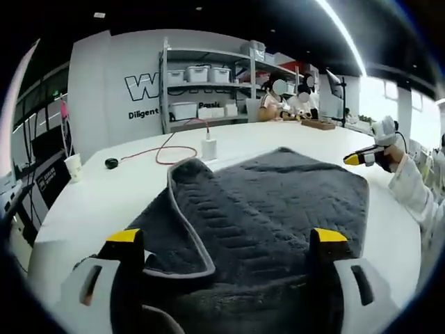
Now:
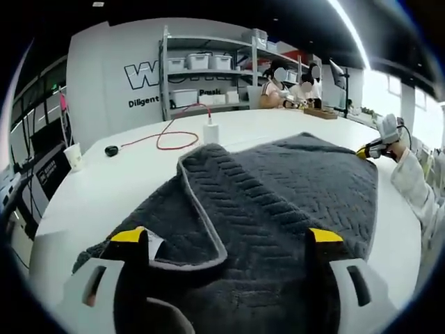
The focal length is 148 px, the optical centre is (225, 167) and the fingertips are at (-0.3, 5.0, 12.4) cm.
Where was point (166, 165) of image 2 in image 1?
[162, 181]
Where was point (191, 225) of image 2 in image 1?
[181, 242]
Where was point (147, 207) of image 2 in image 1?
[139, 223]
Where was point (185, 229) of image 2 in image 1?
[175, 245]
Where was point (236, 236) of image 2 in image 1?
[223, 250]
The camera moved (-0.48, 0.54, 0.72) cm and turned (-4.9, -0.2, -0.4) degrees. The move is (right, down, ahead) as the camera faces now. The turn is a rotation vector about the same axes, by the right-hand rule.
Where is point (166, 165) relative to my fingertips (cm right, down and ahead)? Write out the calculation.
Same point in image 1: (162, 181)
Lens distortion: small
Corrected for the turn = (162, 181) rotated by (4.9, 0.2, 0.4) degrees = (163, 168)
Disparity in x = 163 - 166 = -3 px, too small to triangulate
Depth by eye: about 31.5 cm
Right of the camera: about -13.4 cm
Down from the camera: about -0.3 cm
Offset = (right, down, depth) - fingertips = (-13.4, -0.3, 31.5) - (-0.3, 5.0, 12.4) = (-13.1, -5.3, 19.1) cm
Between the fingers? no
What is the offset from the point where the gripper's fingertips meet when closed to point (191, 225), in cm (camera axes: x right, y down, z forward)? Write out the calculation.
Same point in image 1: (181, 242)
Lens distortion: too large to triangulate
Depth by eye: about 16.0 cm
Right of the camera: about -4.0 cm
Down from the camera: about 6.8 cm
Offset = (right, down, depth) - fingertips = (-4.0, 6.8, 16.0) - (-0.3, 5.0, 12.4) = (-3.7, 1.8, 3.6) cm
Between the fingers? no
